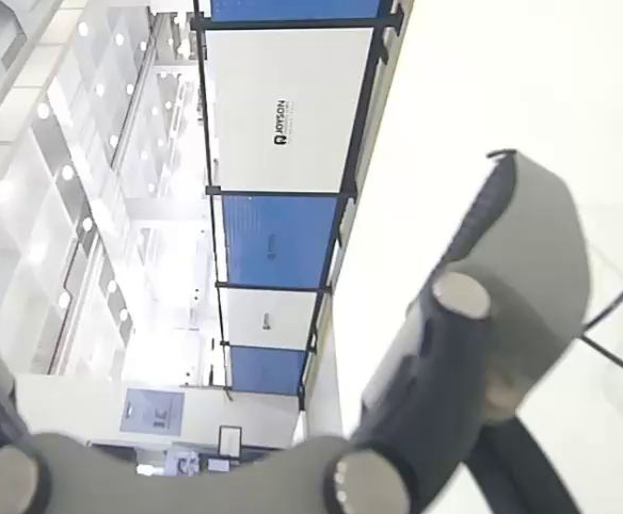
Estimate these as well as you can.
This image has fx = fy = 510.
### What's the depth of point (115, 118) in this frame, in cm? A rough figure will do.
848

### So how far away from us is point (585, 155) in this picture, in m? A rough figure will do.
0.25

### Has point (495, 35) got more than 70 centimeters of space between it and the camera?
No.

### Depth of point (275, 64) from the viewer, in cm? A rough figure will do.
267

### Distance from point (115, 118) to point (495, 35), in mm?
9351

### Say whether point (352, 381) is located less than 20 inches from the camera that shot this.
No.

